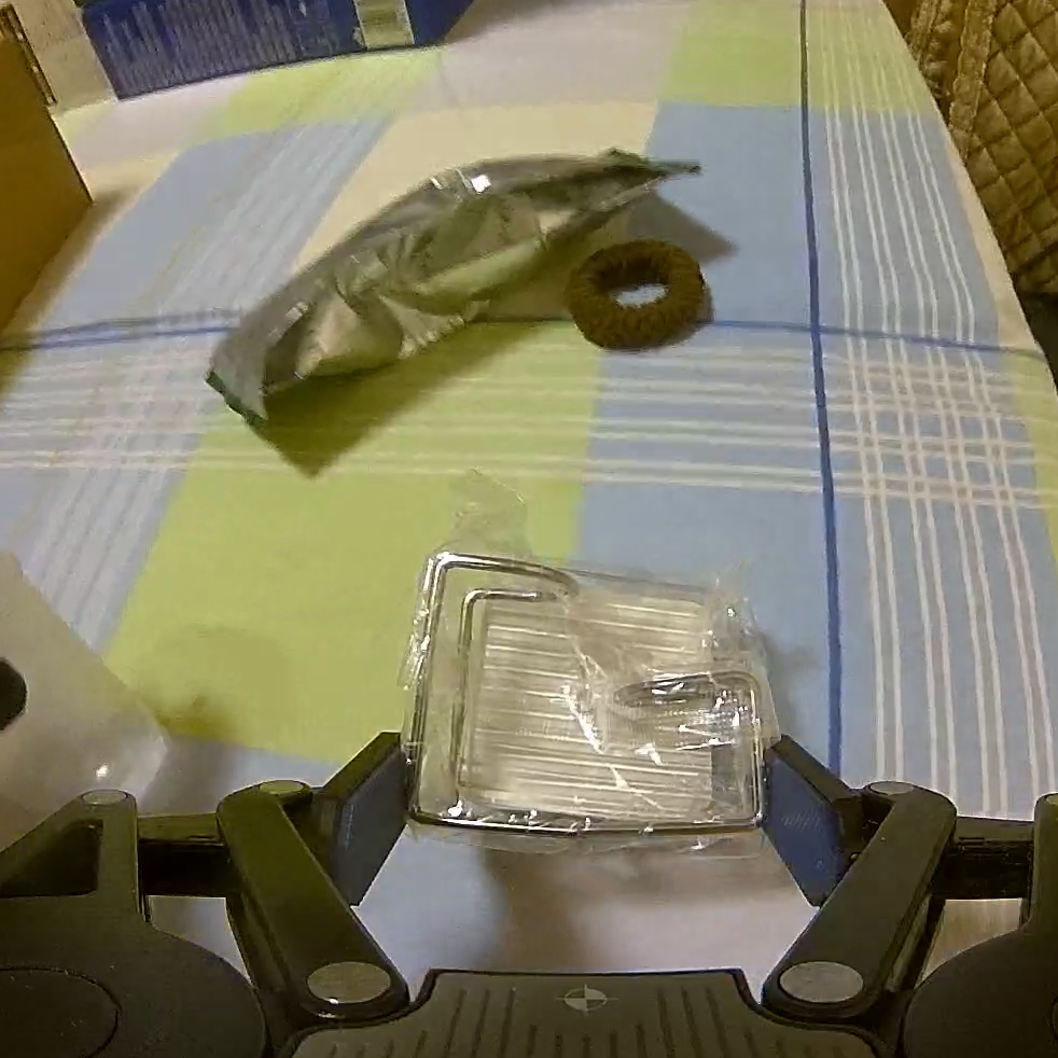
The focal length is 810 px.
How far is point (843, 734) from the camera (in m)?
0.197
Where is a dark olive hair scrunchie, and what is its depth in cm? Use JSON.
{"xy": [613, 324], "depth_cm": 27.3}
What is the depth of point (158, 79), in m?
0.464
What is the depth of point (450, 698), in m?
0.138
